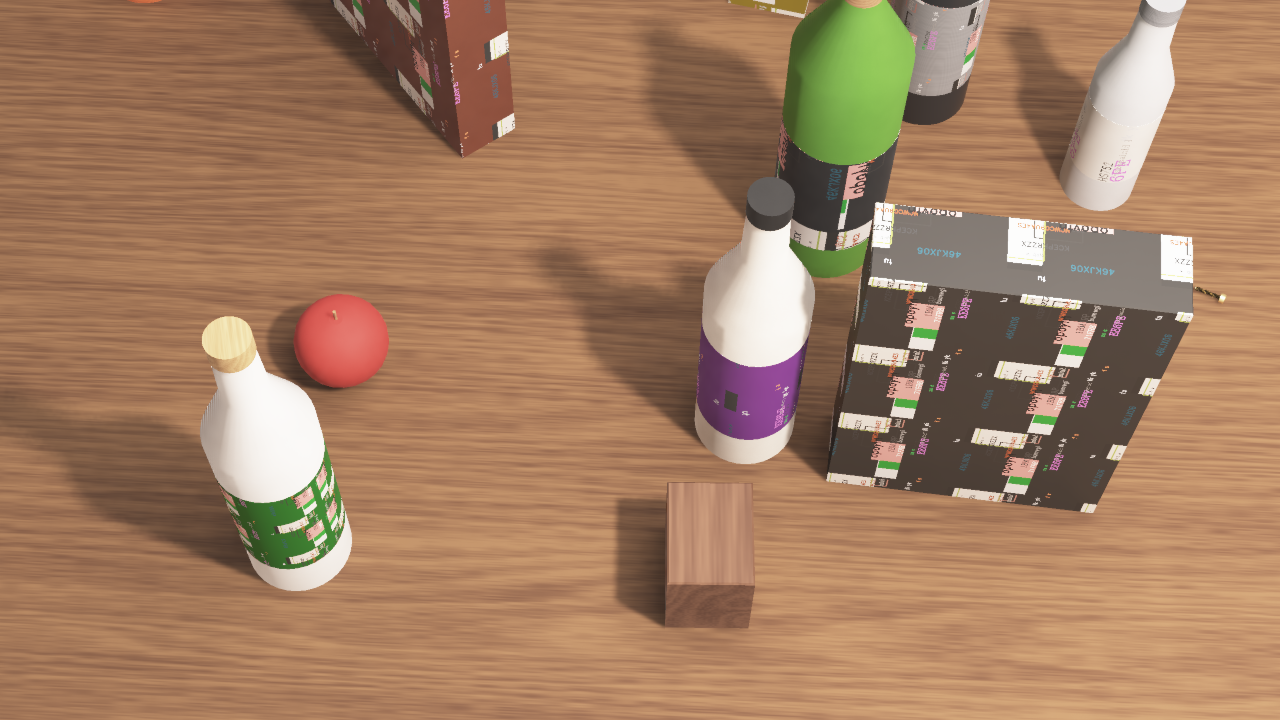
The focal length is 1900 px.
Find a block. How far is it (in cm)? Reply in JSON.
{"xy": [709, 555], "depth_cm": 131.4}
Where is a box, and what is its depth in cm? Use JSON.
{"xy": [1003, 354], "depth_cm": 124.1}
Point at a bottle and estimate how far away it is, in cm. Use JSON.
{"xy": [1122, 110], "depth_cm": 144.4}
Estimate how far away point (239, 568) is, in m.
1.39
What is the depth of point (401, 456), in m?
1.44
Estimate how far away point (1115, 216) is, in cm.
155.5
